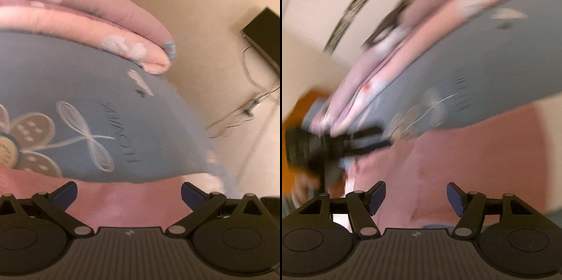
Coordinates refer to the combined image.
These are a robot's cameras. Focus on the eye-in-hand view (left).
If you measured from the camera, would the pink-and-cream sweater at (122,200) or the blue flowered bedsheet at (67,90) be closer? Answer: The pink-and-cream sweater.
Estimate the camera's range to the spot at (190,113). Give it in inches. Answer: About 27.6 inches.
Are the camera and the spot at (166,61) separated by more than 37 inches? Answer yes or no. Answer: No.
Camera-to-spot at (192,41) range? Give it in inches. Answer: About 46.3 inches.
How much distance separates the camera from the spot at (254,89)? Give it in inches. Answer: About 36.4 inches.
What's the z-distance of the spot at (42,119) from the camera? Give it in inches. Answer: About 8.3 inches.
